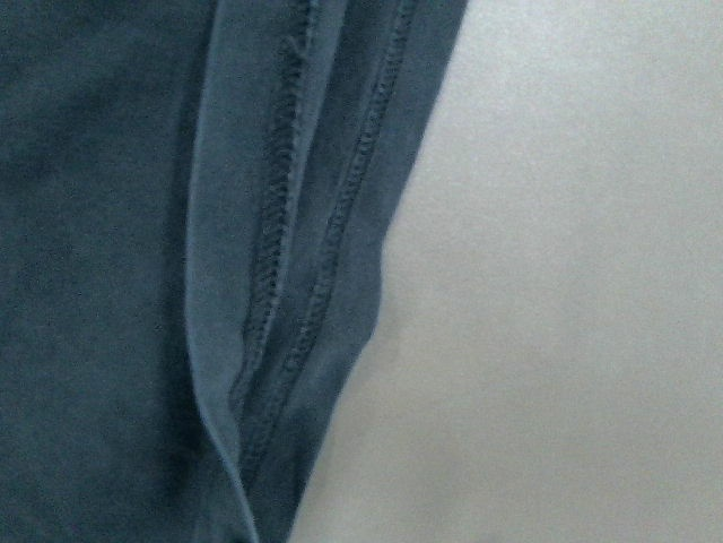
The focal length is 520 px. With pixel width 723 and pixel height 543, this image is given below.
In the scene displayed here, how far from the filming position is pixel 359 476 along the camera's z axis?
0.501ft

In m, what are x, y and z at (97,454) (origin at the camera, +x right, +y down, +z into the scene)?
(-0.068, 0.047, 0.133)

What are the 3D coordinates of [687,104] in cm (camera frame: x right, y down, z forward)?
(10.6, -5.4, 16.9)

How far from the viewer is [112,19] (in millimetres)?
130

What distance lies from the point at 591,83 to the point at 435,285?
80 millimetres

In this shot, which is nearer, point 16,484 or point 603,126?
point 16,484

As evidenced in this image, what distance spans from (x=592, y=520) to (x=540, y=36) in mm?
154

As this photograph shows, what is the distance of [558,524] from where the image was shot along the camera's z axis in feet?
0.547

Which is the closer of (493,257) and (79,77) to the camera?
(79,77)

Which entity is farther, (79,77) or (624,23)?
(624,23)

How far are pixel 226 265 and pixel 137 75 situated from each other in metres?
0.053

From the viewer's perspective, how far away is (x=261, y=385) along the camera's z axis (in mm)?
138

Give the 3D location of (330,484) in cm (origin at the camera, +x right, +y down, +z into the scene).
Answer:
(-0.9, 6.2, 15.1)

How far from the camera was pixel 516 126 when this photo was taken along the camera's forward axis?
6.23 inches

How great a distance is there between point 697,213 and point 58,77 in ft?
0.632

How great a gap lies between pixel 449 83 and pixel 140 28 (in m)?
0.085

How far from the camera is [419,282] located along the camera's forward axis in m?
0.154

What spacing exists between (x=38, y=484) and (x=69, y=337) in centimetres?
3.8

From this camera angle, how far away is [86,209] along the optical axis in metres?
0.133

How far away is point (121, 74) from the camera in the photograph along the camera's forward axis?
0.433ft

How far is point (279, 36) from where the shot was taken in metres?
0.136
